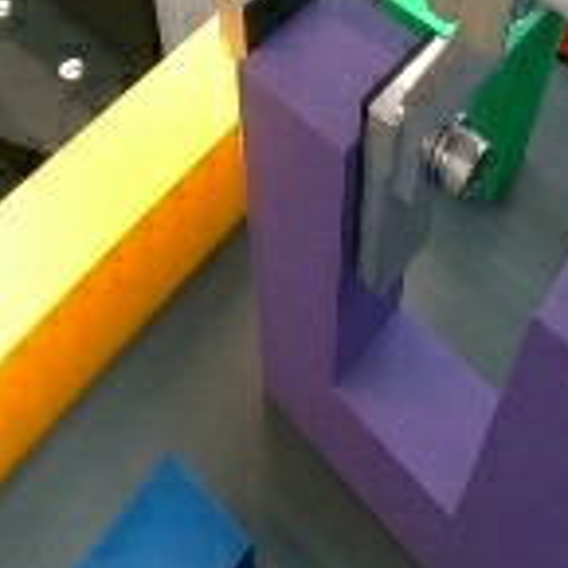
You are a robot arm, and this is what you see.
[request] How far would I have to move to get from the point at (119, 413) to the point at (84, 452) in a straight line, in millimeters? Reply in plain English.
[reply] I get 14 millimeters.
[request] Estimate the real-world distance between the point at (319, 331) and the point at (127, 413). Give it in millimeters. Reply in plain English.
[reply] Approximately 74 millimeters.
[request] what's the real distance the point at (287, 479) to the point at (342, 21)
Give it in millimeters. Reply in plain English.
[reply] Around 104 millimeters, point to point.
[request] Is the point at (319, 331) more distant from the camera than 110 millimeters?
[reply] Yes
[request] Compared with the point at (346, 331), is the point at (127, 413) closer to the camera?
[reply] No
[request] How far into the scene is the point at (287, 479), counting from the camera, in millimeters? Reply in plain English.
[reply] I'd estimate 190 millimeters.
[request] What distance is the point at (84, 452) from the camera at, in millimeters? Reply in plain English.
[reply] It's about 195 millimeters away.
